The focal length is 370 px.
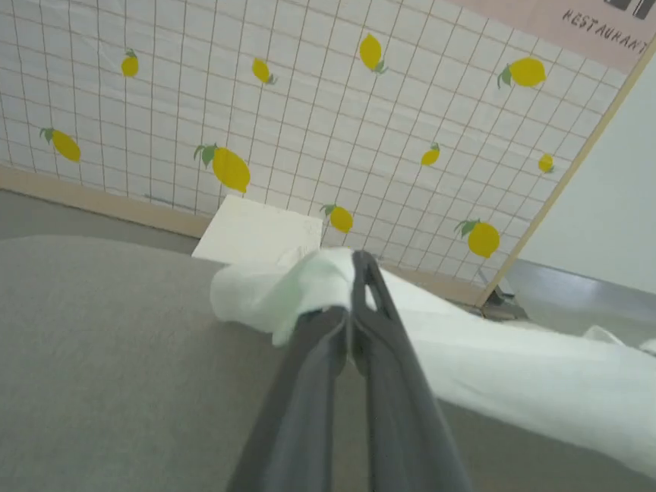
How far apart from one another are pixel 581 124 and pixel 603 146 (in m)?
0.295

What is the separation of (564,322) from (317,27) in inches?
39.16

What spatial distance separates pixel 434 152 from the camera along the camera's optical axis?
752 mm

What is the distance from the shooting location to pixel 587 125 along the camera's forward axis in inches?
27.85

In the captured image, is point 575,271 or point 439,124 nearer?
point 439,124

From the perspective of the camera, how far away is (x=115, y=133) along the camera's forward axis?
0.752m

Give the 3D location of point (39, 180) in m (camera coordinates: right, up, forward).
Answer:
(-0.646, 0.148, 0.825)

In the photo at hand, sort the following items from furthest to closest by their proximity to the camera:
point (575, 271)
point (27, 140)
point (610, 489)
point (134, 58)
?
1. point (575, 271)
2. point (27, 140)
3. point (134, 58)
4. point (610, 489)

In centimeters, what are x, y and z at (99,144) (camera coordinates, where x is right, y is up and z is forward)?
(-47.3, 21.1, 76.7)

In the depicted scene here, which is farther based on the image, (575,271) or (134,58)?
(575,271)

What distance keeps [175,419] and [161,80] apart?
66.4cm

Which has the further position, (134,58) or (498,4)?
(134,58)

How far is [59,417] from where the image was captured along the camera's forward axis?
0.653ft

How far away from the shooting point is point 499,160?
756 millimetres

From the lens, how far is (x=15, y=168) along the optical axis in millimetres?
809

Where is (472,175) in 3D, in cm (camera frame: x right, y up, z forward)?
(30.3, 15.1, 77.6)

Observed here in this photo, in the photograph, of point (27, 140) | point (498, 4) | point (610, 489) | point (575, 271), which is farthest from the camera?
point (575, 271)

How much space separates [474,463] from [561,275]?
1224 millimetres

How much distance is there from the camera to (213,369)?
9.73 inches

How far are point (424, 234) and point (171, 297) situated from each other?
26.59 inches

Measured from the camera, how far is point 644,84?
2.709 feet

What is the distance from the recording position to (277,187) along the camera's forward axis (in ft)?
2.661

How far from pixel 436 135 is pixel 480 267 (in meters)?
0.364
